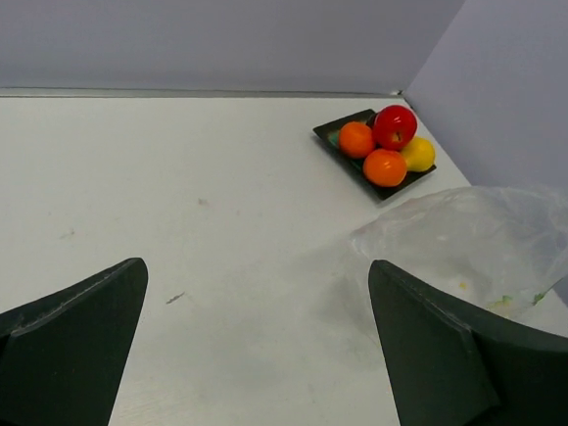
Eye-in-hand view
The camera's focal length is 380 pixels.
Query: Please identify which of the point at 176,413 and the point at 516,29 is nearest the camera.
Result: point at 176,413
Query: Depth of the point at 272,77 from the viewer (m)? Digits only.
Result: 0.848
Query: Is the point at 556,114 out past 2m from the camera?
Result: no
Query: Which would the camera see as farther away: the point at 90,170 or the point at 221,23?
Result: point at 221,23
